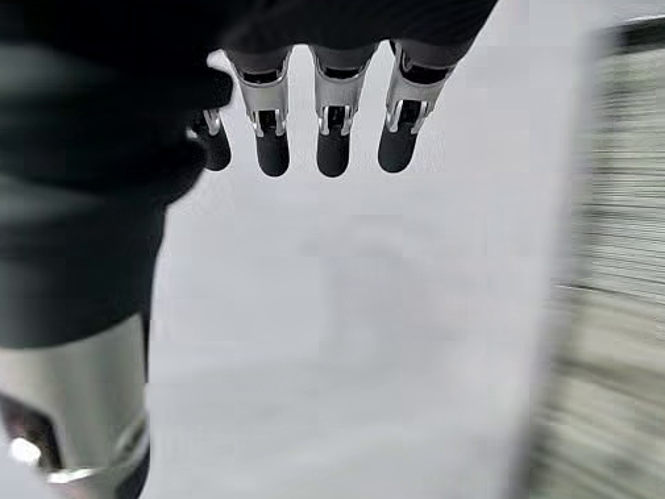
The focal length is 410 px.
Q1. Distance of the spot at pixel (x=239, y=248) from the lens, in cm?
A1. 32.0 centimeters.

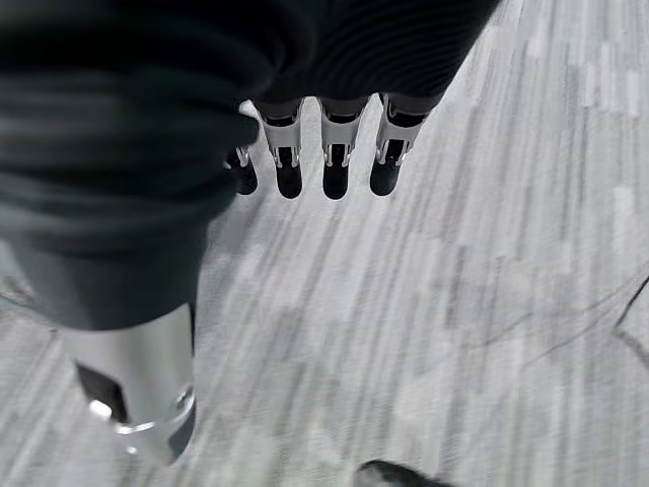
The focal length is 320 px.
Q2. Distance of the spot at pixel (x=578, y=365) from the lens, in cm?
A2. 56.5 centimeters.

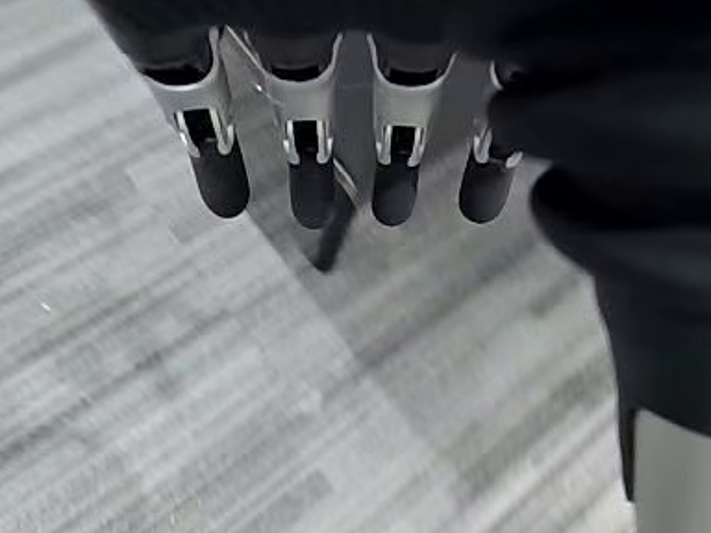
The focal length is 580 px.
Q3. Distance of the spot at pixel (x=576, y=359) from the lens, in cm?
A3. 69.1 centimeters.

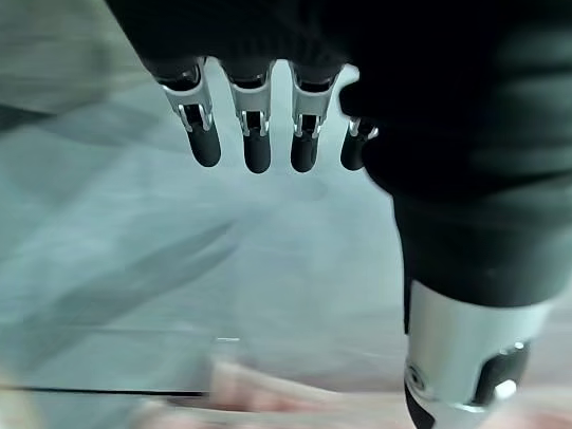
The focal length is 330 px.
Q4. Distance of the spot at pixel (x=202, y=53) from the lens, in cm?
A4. 8.6 centimeters.

